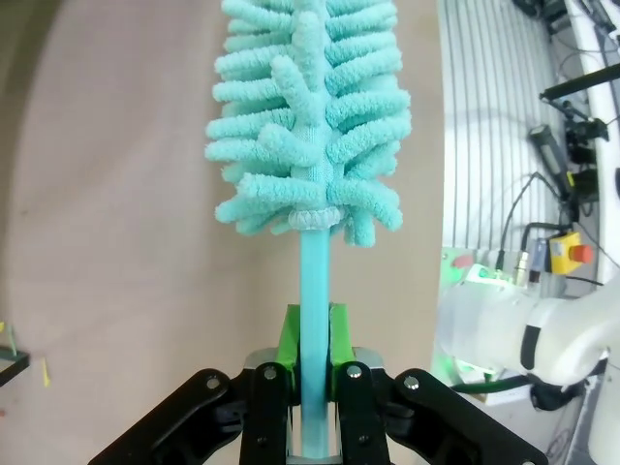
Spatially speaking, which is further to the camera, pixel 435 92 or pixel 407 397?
pixel 435 92

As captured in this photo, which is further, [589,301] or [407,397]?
[589,301]

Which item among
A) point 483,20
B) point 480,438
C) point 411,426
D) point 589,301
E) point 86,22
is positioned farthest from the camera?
point 483,20

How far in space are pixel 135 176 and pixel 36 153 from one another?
107 mm

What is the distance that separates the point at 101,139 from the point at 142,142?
41mm

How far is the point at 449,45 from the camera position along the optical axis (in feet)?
1.84

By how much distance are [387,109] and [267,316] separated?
0.24 m

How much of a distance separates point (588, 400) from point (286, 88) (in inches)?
84.28

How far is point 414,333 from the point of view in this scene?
1.194 feet

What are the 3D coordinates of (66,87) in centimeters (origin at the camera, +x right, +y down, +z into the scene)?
(-23.2, -14.3, 25.4)

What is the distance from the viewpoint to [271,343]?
31.7 centimetres

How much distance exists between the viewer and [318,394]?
11.5 centimetres

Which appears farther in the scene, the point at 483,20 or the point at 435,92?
the point at 483,20

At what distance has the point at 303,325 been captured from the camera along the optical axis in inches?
4.58

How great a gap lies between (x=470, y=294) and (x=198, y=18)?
1.692 ft

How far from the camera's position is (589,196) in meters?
0.61

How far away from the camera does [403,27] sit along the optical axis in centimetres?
36.2

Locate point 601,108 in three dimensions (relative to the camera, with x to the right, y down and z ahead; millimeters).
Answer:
(683, -307, 583)

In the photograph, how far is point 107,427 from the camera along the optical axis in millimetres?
266

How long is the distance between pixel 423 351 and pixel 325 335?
0.29m

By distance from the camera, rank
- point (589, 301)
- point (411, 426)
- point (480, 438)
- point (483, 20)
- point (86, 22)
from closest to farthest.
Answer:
1. point (480, 438)
2. point (411, 426)
3. point (86, 22)
4. point (589, 301)
5. point (483, 20)

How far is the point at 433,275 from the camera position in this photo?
1.216 ft

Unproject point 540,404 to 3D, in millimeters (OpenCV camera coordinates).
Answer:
(735, 535, 871)
